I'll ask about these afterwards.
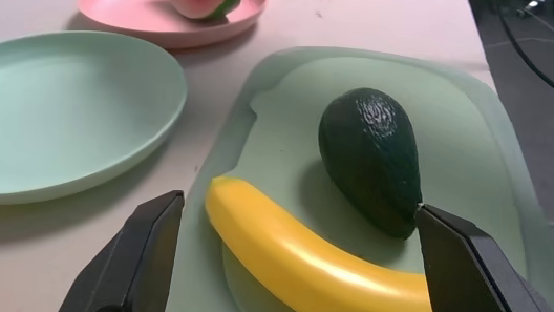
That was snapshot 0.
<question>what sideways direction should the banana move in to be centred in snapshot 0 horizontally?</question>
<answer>left</answer>
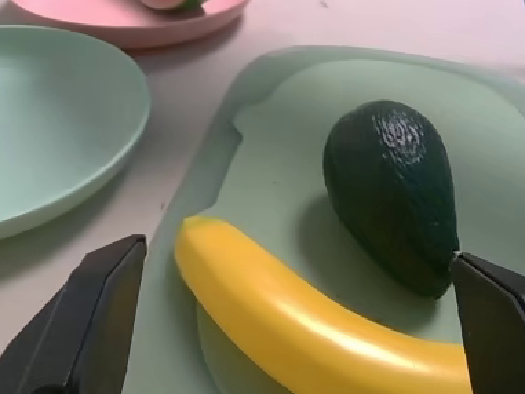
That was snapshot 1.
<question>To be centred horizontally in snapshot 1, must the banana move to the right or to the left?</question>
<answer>left</answer>
